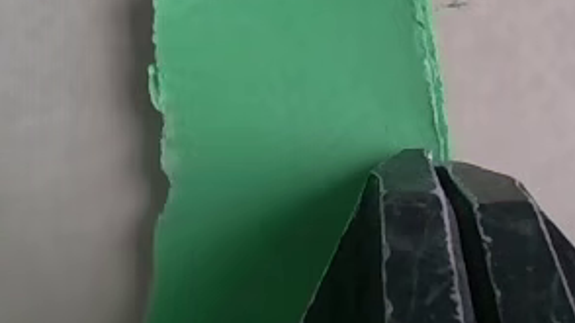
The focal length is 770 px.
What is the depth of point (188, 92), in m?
0.11
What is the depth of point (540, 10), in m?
0.11
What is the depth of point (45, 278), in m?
0.10
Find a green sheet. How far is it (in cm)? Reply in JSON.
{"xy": [296, 63], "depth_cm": 10.9}
